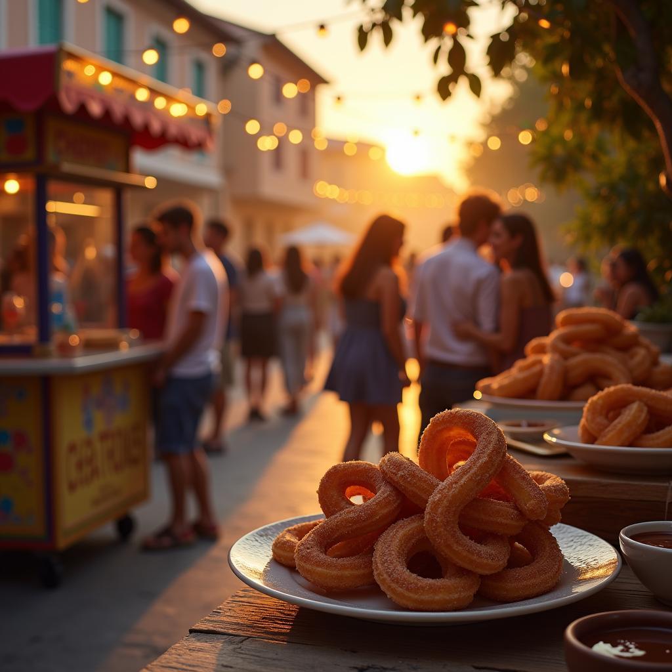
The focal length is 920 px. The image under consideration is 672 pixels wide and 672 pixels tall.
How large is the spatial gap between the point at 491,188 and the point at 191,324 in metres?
46.5

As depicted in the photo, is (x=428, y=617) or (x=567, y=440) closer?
(x=428, y=617)

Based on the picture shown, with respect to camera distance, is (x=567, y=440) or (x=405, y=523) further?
(x=567, y=440)

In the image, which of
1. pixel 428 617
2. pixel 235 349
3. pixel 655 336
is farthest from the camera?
pixel 235 349

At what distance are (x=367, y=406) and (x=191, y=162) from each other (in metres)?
17.9

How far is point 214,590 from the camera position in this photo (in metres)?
5.15

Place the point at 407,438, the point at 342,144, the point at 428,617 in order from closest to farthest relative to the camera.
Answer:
the point at 428,617
the point at 407,438
the point at 342,144

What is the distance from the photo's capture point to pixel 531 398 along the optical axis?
3047 millimetres

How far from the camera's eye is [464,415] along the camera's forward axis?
157 centimetres

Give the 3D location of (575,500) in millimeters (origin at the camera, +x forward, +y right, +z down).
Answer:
(2066, 538, 369)

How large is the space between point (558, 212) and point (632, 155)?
42.1 metres

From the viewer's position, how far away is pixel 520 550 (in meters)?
1.54

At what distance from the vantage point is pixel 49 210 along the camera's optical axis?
220 inches

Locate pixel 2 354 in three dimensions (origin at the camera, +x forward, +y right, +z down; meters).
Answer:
(5.38, -1.95, 0.11)

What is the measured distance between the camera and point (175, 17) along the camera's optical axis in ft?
68.0

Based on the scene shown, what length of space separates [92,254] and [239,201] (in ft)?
72.2

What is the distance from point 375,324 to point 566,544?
437cm

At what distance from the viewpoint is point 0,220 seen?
6.22 meters

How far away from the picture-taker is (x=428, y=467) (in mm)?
1613

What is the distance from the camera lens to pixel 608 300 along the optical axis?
427 inches

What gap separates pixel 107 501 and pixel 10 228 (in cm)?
191

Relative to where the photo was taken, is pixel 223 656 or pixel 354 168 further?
pixel 354 168

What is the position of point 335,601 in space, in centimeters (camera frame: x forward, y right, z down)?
(141, 0, 41)
